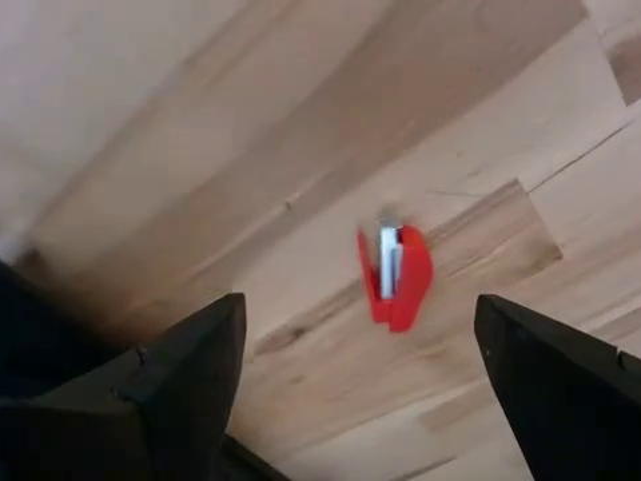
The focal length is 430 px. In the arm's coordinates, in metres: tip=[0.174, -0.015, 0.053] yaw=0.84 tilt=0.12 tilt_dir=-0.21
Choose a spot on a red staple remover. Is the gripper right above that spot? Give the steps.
Red staple remover: at (401, 275)
Going straight down, the gripper lands at: (336, 214)
Gap right in the image ≈ 0.024 m
Gap up in the image ≈ -0.021 m
Image right, in the arm's axes = (cos(yaw), sin(yaw)) = (cos(0.84), sin(0.84)) = (0.667, 0.745)
Image up, in the arm's axes = (-sin(yaw), cos(yaw)) = (-0.745, 0.667)
Move = gap right × image right + gap up × image up = 0.024 × (0.667, 0.745) + (-0.021) × (-0.745, 0.667) = (0.032, 0.004) m
Goal = tip + move = (0.174, -0.015) + (0.032, 0.004) = (0.206, -0.011) m
Distance to move = √(0.032² + 0.004²) = 0.032 m
Lined up (within 0.02 m)? 0.032 ≥ 0.02, so no
